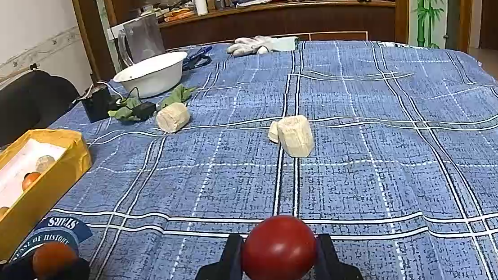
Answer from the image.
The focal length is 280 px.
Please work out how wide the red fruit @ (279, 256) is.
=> Somewhere near 1.2in.
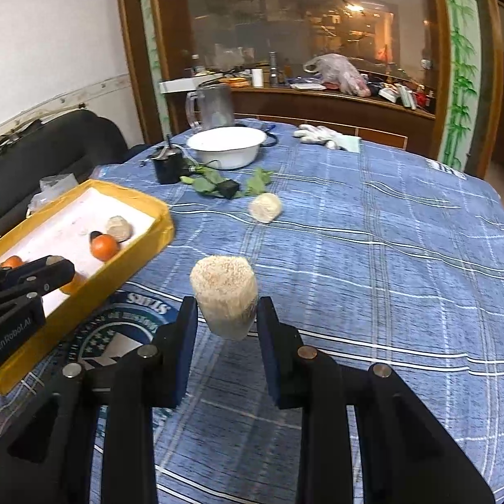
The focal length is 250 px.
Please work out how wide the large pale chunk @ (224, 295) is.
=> Somewhere near 1.1in.
